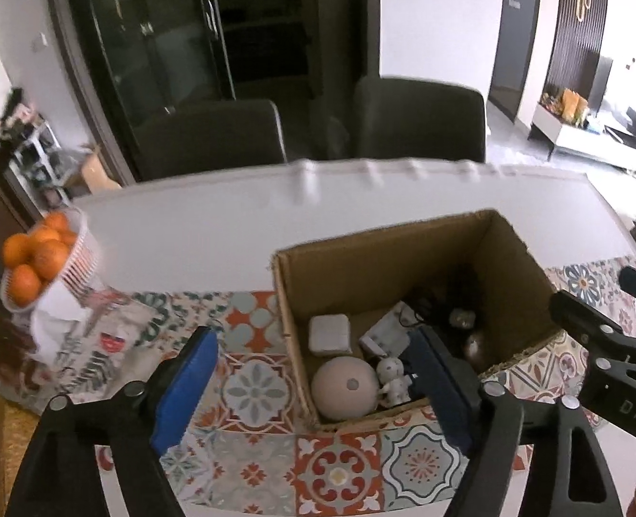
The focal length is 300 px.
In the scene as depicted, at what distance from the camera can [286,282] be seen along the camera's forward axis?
0.279 meters

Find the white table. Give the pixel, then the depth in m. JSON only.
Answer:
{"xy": [221, 215], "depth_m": 0.511}

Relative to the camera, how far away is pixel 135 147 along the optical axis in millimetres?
1466

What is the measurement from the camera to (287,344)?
0.660 feet

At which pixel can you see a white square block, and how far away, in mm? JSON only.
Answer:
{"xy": [329, 334], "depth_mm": 317}

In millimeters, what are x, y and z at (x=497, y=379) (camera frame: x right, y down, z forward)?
(231, 156, 303)

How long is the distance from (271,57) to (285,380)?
3205 mm

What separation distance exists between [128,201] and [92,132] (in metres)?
1.259

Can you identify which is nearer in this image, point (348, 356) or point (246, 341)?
point (348, 356)

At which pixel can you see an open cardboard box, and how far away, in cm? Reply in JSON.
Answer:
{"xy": [394, 253], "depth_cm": 28.3}

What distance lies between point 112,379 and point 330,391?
0.299m

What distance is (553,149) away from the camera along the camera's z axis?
1.814 metres

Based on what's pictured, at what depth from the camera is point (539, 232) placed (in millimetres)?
447

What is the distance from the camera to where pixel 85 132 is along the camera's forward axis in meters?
1.210

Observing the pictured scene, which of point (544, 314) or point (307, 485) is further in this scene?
point (307, 485)

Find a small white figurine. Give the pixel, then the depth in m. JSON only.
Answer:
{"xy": [392, 380], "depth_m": 0.283}

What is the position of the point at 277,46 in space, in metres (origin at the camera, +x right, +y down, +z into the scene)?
(-0.411, -2.204, 2.462)

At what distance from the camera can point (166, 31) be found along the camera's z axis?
0.970m

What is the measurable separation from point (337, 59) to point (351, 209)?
1.204m

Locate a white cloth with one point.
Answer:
(61, 310)

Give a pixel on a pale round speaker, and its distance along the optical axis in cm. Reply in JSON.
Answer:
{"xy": [344, 388], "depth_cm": 27.7}

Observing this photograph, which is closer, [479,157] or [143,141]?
[143,141]

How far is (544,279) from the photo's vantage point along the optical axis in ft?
0.702
